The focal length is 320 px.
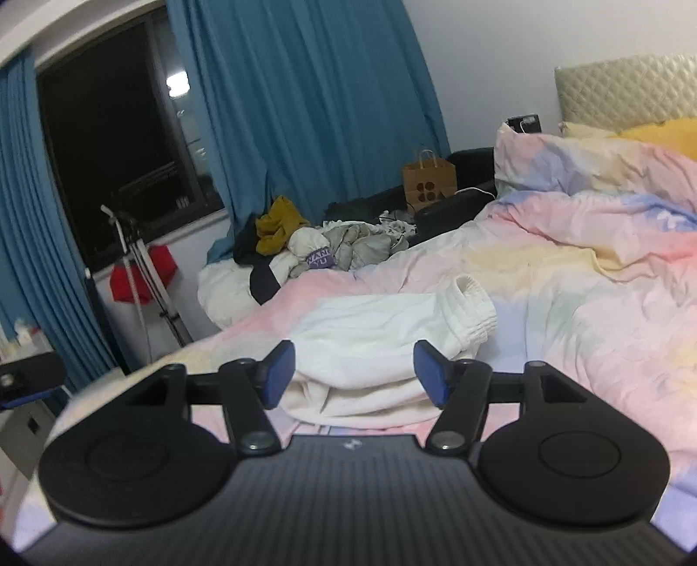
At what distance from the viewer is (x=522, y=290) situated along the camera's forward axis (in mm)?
553

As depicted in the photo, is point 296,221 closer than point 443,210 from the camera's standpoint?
No

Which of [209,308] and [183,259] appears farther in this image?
[183,259]

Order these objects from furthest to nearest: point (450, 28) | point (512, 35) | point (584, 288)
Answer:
1. point (450, 28)
2. point (512, 35)
3. point (584, 288)

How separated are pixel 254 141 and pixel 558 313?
1581mm

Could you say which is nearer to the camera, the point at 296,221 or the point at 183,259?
the point at 296,221

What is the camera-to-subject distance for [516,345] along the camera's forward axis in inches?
18.34

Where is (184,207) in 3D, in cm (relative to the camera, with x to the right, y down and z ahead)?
(-101.5, -39.7, 170.8)

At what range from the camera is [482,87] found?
4.844 ft

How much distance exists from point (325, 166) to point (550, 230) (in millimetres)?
1332

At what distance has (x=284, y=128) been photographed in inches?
63.77

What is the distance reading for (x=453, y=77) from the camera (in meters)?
1.627

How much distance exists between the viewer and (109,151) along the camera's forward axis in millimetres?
1452

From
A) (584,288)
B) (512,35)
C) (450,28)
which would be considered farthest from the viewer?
(450,28)

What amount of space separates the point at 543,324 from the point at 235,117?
164.8cm

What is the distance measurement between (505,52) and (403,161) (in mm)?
930

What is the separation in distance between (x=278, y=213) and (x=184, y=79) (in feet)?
3.710

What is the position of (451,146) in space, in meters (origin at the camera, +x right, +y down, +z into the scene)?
(0.634, -0.846, 1.965)

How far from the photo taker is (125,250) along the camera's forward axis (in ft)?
4.153

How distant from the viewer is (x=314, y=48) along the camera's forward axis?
152.9 centimetres

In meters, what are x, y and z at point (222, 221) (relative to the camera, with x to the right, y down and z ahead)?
(-0.722, -0.285, 1.655)

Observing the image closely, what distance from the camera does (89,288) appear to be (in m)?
1.055

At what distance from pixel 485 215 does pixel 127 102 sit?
6.726 ft
